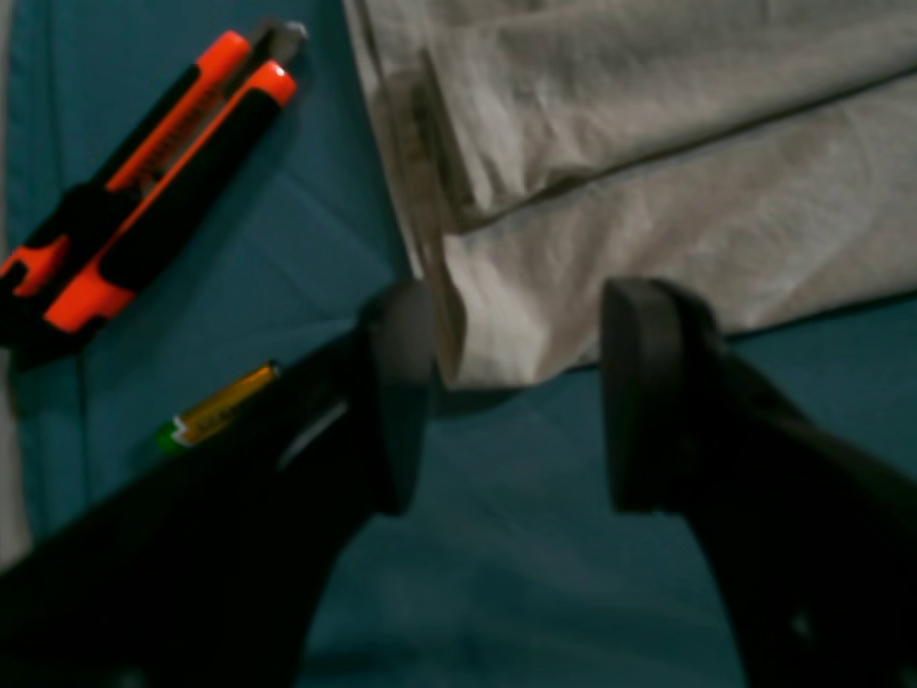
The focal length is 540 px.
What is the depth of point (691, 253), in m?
0.191
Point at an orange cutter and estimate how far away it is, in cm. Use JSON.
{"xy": [90, 258], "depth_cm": 19.3}
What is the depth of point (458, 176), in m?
0.193
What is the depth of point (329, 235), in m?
0.208
